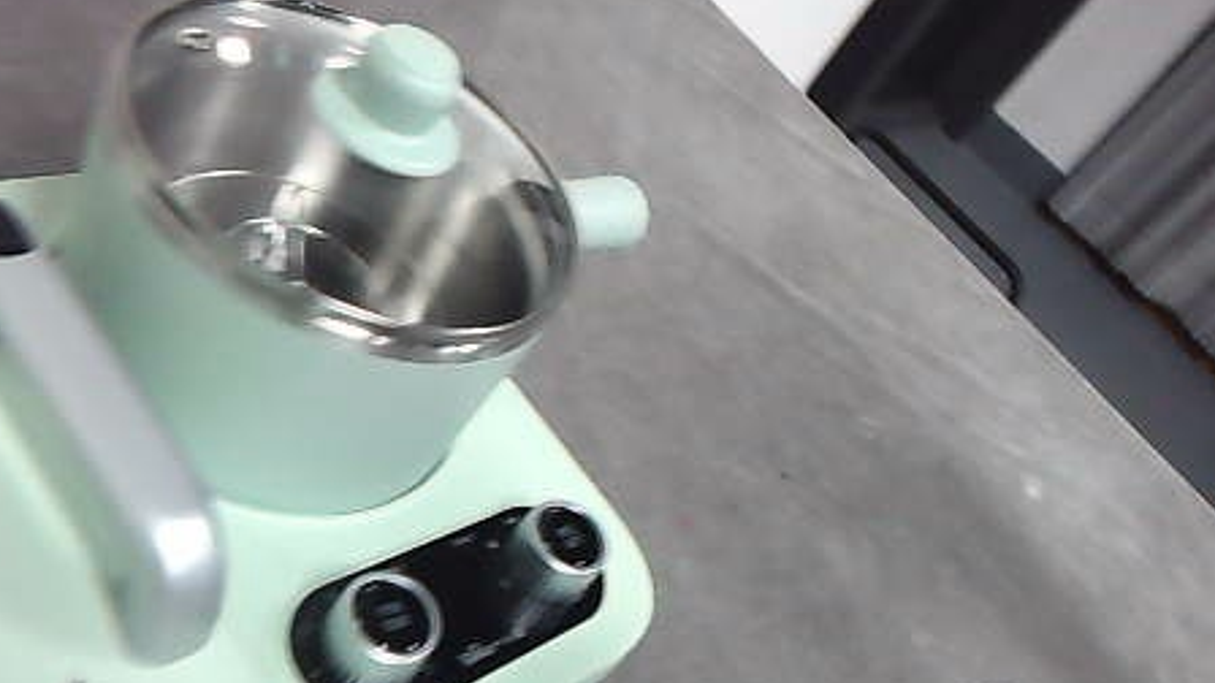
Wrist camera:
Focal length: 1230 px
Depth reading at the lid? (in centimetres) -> 38.7
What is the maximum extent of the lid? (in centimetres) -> 15.5
